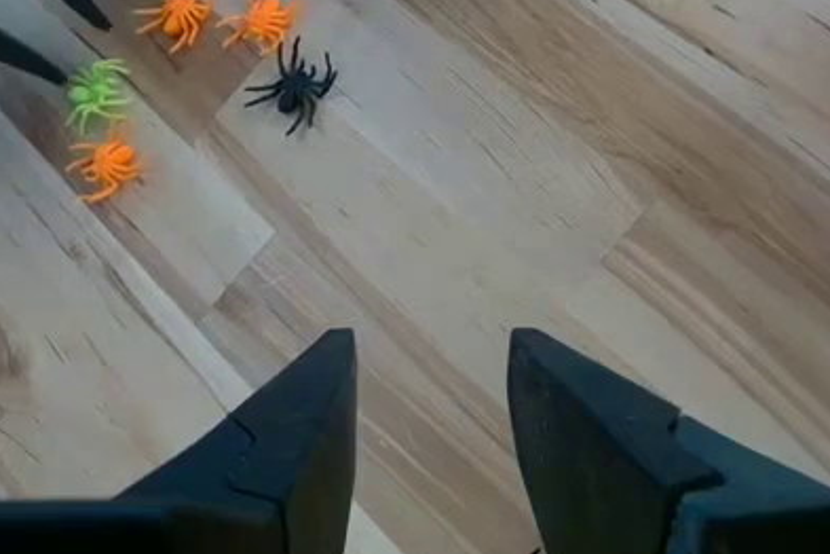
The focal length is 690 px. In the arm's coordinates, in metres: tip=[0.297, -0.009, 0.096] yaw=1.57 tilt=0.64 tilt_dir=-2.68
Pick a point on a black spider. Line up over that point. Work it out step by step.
Black spider: at (300, 89)
Where the gripper would land: (521, 371)
Gap right in the image ≈ -0.073 m
Gap up in the image ≈ 0.098 m
Image right, in the arm's axes = (cos(yaw), sin(yaw)) = (cos(1.57), sin(1.57)) = (0.001, 1.000)
Image up, in the arm's axes = (-sin(yaw), cos(yaw)) = (-1.000, 0.001)
Move = gap right × image right + gap up × image up = -0.073 × (0.001, 1.000) + 0.098 × (-1.000, 0.001) = (-0.098, -0.073) m
New position = tip + move = (0.297, -0.009) + (-0.098, -0.073) = (0.199, -0.082) m
Distance to move = √((-0.098)² + (-0.073)²) = 0.122 m
Lined up before moving (within 0.02 m)? 0.122 ≥ 0.02, so no
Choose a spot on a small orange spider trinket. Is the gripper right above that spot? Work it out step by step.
Small orange spider trinket: at (112, 165)
Where the gripper would land: (521, 371)
Gap right in the image ≈ -0.149 m
Gap up in the image ≈ 0.076 m
Image right, in the arm's axes = (cos(yaw), sin(yaw)) = (cos(1.57), sin(1.57)) = (0.001, 1.000)
Image up, in the arm's axes = (-sin(yaw), cos(yaw)) = (-1.000, 0.001)
Move = gap right × image right + gap up × image up = -0.149 × (0.001, 1.000) + 0.076 × (-1.000, 0.001) = (-0.076, -0.149) m
New position = tip + move = (0.297, -0.009) + (-0.076, -0.149) = (0.221, -0.158) m
Distance to move = √((-0.076)² + (-0.149)²) = 0.167 m
Lined up (within 0.02 m)? 0.167 ≥ 0.02, so no
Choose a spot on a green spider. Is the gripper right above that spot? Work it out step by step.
Green spider: at (93, 87)
Where the gripper would land: (521, 371)
Gap right in the image ≈ -0.161 m
Gap up in the image ≈ 0.110 m
Image right, in the arm's axes = (cos(yaw), sin(yaw)) = (cos(1.57), sin(1.57)) = (0.001, 1.000)
Image up, in the arm's axes = (-sin(yaw), cos(yaw)) = (-1.000, 0.001)
Move = gap right × image right + gap up × image up = -0.161 × (0.001, 1.000) + 0.110 × (-1.000, 0.001) = (-0.110, -0.161) m
New position = tip + move = (0.297, -0.009) + (-0.110, -0.161) = (0.187, -0.170) m
Distance to move = √((-0.110)² + (-0.161)²) = 0.195 m
Lined up (within 0.02 m)? 0.195 ≥ 0.02, so no
